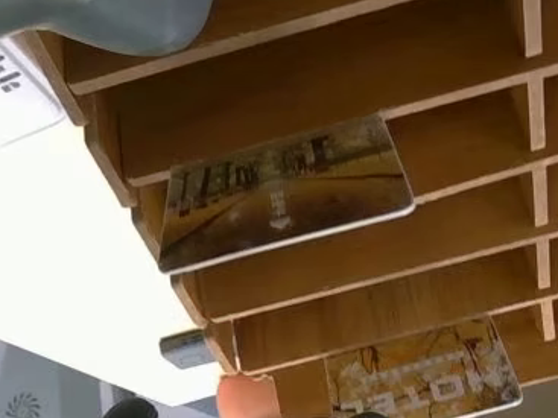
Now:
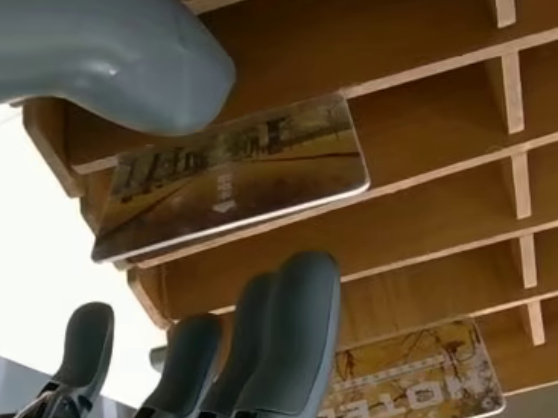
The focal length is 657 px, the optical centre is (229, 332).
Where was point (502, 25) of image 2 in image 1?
[529, 54]
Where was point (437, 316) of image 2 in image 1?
[456, 315]
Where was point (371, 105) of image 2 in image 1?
[406, 123]
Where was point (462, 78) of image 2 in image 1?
[490, 100]
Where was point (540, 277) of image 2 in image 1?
[553, 279]
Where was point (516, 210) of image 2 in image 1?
[534, 219]
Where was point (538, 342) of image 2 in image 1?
[550, 338]
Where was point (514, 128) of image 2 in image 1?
[536, 146]
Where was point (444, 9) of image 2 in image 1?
[477, 38]
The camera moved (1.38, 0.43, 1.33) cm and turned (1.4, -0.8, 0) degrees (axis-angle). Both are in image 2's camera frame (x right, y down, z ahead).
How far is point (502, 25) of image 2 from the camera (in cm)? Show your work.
In image 1: (529, 54)
Lens distortion: small
With the camera's turn undone = (529, 54) rotated by (-1.4, 0.8, 0) degrees = (537, 71)
Disparity in y = 71 - 25 = 46 px
Pixels from centre = 71 - 332 = -261 px
Depth = (focal length · move down - pixels from centre · move ahead) / disparity = (657 · 0.43 - (-261) · 1.33) / 46 = (282.51 - (-347.13)) / 46 = 629.64 / 46 = 13.7 cm
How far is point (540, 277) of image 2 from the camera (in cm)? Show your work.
In image 1: (553, 279)
Lens distortion: small
With the camera's turn undone = (553, 279) rotated by (-1.4, 0.8, 0) degrees = (564, 295)
Disparity in x = 564 - 540 = 24 px
Pixels from centre = 564 - 229 = 335 px
Depth = (focal length · move right - pixels from centre · move ahead) / disparity = (657 · 1.38 - 335 · 1.33) / 24 = (906.66 - 445.55) / 24 = 461.11 / 24 = 19.2 cm
